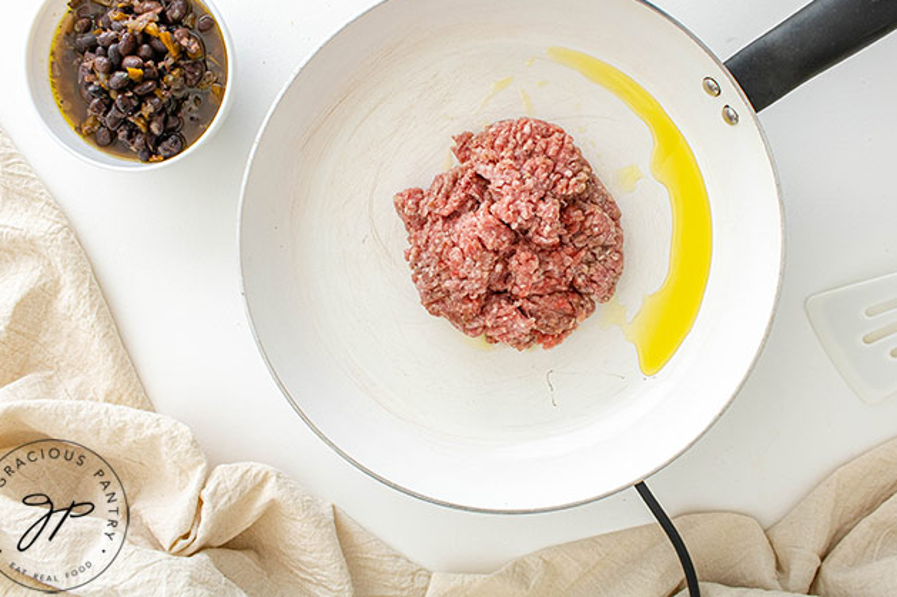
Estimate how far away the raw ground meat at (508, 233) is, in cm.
71.2
